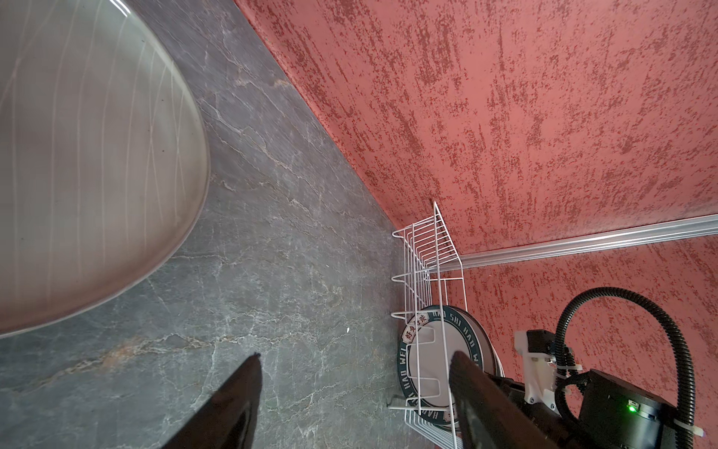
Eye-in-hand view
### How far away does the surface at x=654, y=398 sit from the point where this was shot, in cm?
24.9 cm

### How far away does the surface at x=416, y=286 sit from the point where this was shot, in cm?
67.9 cm

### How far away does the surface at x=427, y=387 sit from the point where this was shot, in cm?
45.4 cm

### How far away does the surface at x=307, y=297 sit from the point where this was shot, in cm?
31.3 cm

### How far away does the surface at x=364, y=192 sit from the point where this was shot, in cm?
53.3 cm

